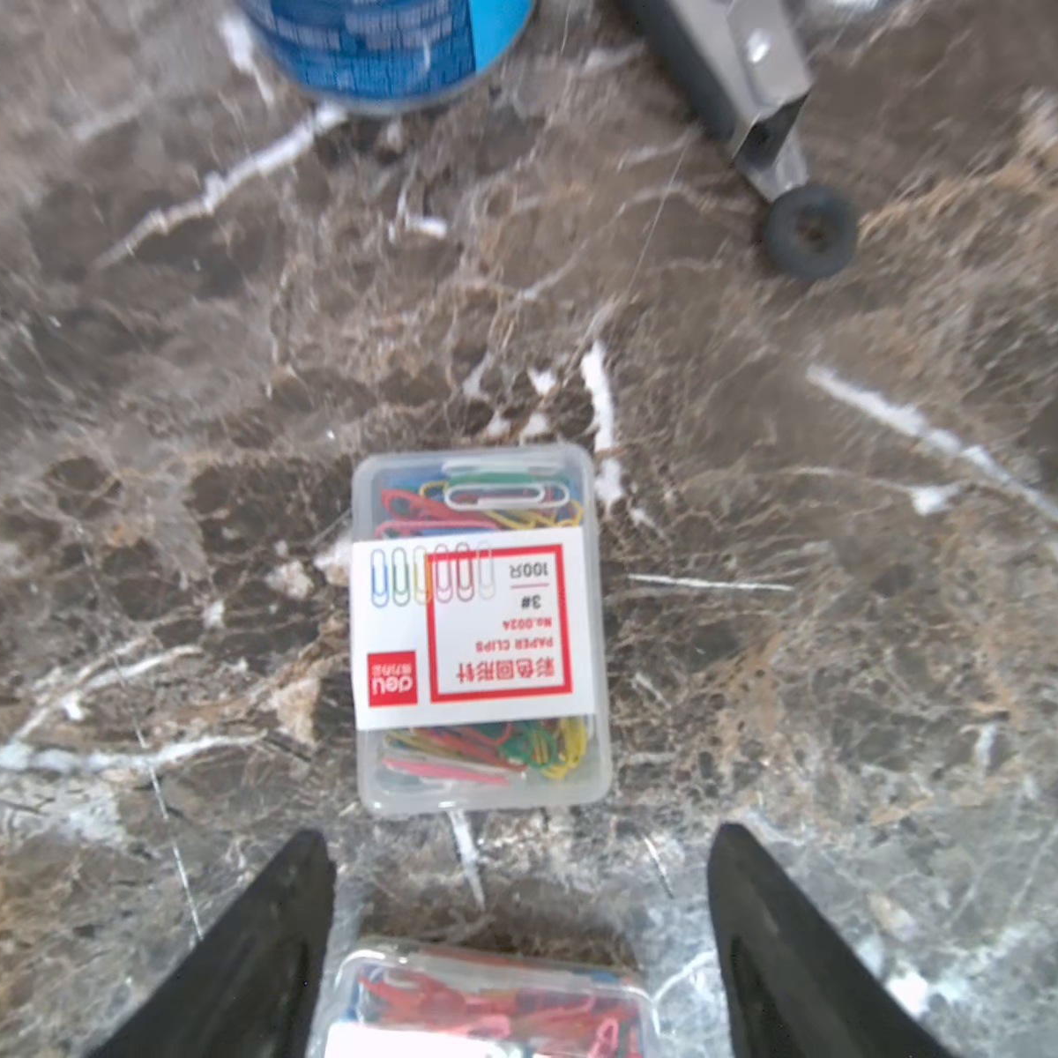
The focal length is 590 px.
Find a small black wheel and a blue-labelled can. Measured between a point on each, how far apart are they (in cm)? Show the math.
Small black wheel: at (814, 218), depth ≈ 14.8 cm
Blue-labelled can: at (384, 56), depth ≈ 14.2 cm
Gap in the image plane ≈ 11.1 cm
Depth gap = 14.8 − 14.2 = 0.6 cm
Total distance = √(gap in the image plane² + depth gap²) = √(11.1² + 0.6²) = 11.1 cm
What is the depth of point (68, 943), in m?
0.139
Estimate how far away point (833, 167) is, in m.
0.156
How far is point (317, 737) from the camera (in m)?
0.143
